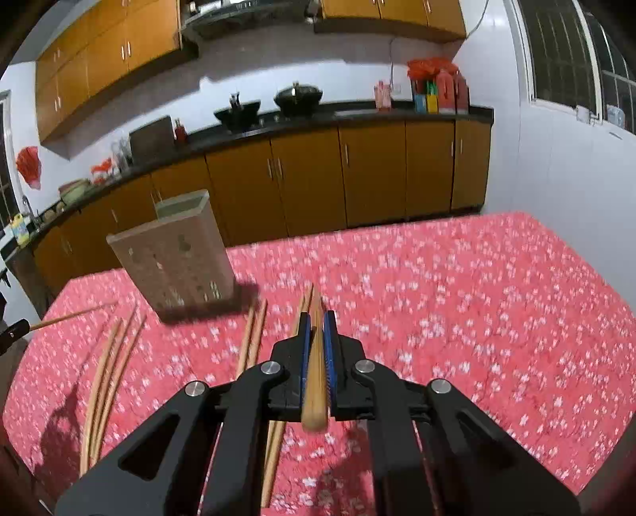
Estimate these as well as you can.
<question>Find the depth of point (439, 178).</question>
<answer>The depth is 4.8 ft.</answer>
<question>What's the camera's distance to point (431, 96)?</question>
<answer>Estimated at 4.7 ft.</answer>
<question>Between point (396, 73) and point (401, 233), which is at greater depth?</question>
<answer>Point (396, 73) is the more distant one.</answer>
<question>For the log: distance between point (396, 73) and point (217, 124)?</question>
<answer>Close to 4.8 ft.</answer>
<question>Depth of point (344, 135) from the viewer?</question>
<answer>Maybe 4.1 ft.</answer>
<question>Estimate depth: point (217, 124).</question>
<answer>About 5.1 ft from the camera.</answer>
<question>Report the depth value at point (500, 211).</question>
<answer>It's roughly 4.7 ft from the lens.</answer>
